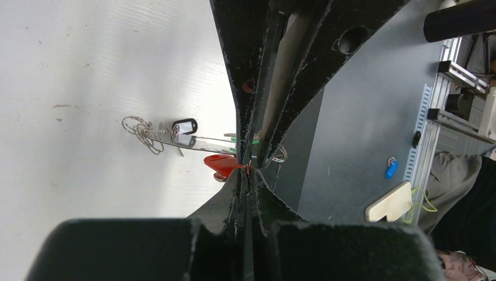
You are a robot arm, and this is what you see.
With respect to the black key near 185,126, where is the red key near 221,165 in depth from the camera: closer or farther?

closer

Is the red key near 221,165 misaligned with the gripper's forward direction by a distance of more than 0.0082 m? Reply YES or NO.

YES

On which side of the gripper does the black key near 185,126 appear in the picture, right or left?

left

